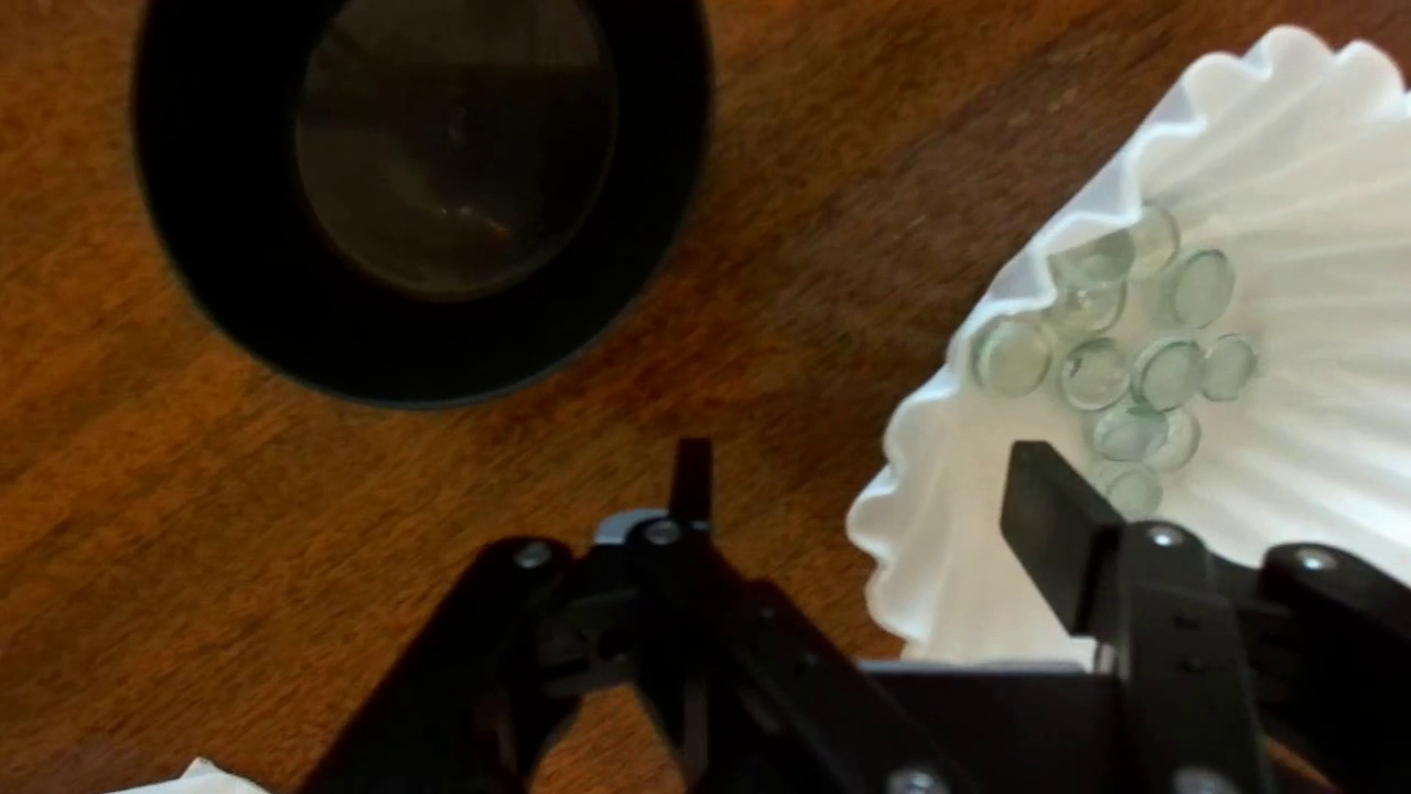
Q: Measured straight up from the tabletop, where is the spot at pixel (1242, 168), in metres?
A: 0.020
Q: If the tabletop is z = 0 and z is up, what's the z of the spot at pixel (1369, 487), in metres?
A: 0.038
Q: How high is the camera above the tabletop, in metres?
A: 0.175
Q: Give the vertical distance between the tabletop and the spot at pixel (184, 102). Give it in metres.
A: 0.031
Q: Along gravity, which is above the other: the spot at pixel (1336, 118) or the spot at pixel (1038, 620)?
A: spot at pixel (1336, 118)
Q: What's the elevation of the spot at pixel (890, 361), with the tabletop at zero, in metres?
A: 0.000
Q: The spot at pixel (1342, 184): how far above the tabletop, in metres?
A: 0.033
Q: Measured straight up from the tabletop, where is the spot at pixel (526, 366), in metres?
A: 0.035
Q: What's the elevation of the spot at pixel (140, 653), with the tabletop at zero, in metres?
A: 0.000
